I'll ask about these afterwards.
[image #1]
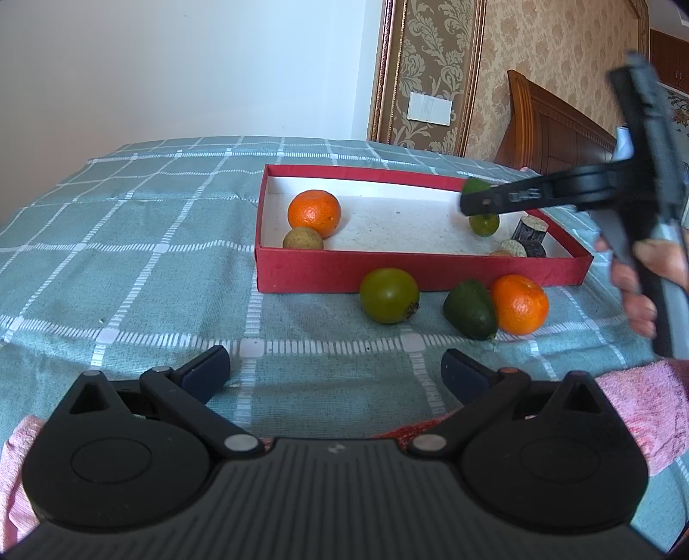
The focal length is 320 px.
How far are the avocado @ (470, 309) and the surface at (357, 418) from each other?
0.095 m
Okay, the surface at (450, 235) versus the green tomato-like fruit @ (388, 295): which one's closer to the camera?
the green tomato-like fruit @ (388, 295)
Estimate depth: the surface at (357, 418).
0.135 m
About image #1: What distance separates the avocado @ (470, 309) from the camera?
0.179 m
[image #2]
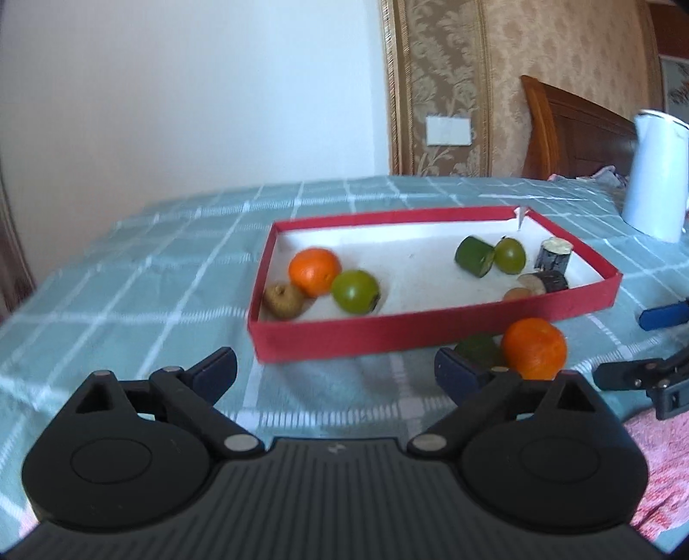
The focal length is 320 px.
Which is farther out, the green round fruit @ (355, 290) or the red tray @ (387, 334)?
the green round fruit
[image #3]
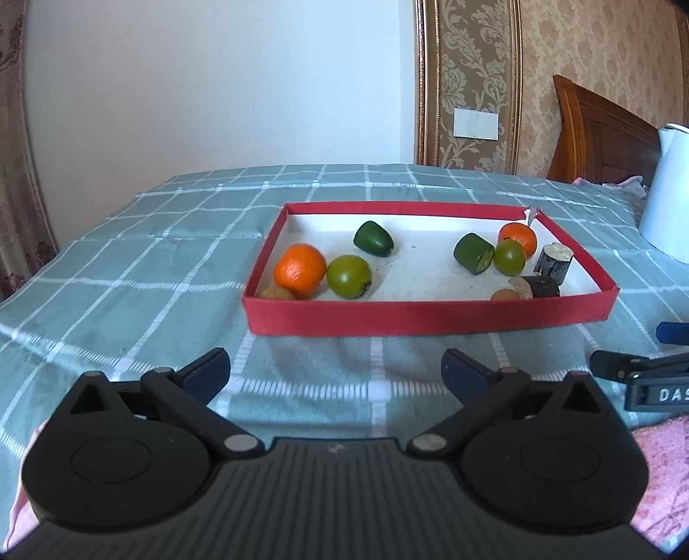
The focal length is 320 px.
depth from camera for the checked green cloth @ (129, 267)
0.316 m
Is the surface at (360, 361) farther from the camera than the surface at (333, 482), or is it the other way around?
the surface at (360, 361)
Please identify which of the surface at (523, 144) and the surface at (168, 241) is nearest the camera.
the surface at (168, 241)
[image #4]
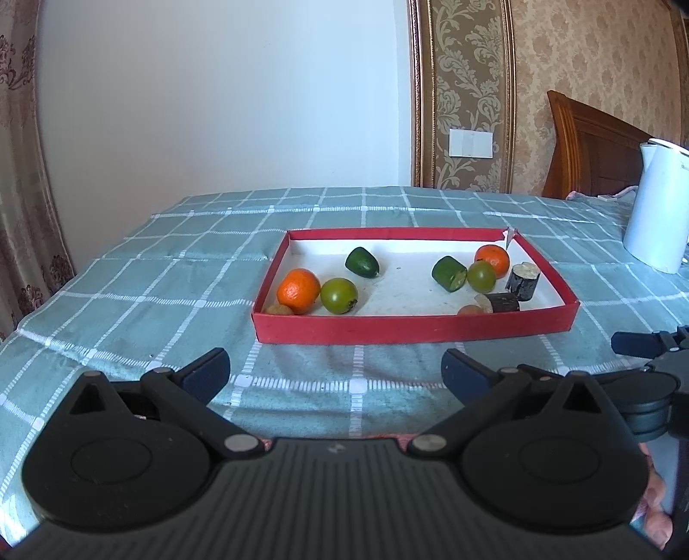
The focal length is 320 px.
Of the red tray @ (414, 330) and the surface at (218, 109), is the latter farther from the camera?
yep
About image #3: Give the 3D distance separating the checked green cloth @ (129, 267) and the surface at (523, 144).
1.226 m
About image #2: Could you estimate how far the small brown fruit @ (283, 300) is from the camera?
0.232 m
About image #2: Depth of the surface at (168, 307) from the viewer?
0.268 m
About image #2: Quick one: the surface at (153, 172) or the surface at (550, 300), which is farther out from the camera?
the surface at (153, 172)
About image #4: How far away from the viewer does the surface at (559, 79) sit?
0.887 m
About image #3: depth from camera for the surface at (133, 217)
0.455 m
